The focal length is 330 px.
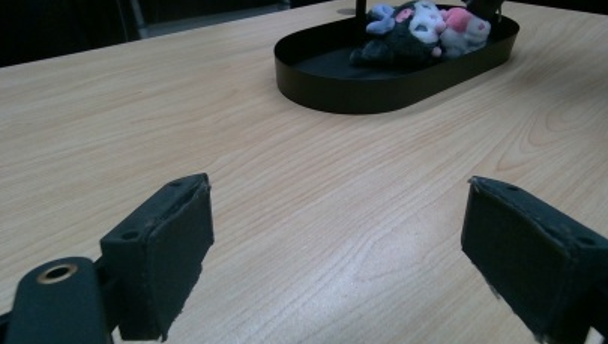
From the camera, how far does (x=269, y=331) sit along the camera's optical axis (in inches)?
5.32

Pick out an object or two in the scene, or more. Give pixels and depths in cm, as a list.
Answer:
- plush toy (416, 29): 31.9 cm
- tray (341, 90): 26.1 cm

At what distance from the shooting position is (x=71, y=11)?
1.286 meters

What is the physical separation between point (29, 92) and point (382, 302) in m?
0.394

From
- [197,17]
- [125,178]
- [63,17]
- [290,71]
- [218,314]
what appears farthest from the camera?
[197,17]

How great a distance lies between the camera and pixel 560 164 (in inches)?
8.36

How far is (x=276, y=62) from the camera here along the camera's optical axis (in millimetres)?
292

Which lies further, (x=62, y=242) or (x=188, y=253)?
(x=62, y=242)

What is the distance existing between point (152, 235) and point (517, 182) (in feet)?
0.697

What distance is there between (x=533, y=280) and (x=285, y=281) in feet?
0.346

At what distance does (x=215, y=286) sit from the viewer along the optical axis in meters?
0.153

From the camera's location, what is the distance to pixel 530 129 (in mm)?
246

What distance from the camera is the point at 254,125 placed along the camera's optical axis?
0.265 m

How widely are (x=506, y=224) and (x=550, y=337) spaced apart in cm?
2.4

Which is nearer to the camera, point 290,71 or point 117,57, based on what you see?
point 290,71

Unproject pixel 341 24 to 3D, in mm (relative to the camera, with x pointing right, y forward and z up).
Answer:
(44, 386, 174)

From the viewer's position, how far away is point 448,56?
1.077ft

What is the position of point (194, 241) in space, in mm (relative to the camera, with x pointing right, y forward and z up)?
(-28, 84, -18)
